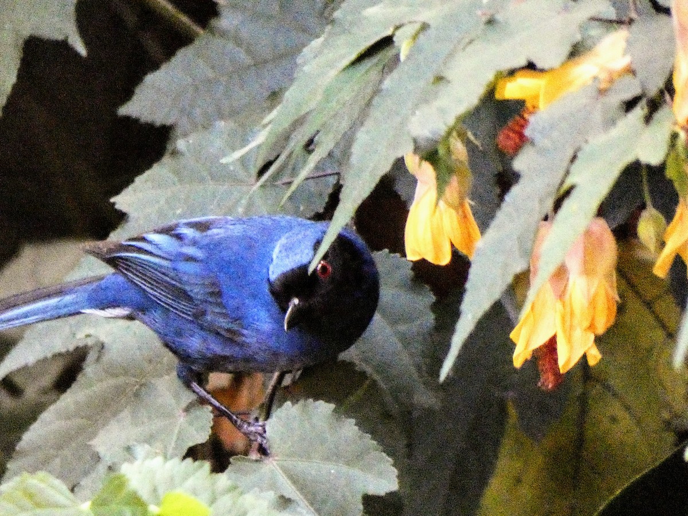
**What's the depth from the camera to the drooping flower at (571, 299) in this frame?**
268 millimetres

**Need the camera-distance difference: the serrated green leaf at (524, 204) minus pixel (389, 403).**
-154 millimetres

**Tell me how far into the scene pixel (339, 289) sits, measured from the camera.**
401 millimetres

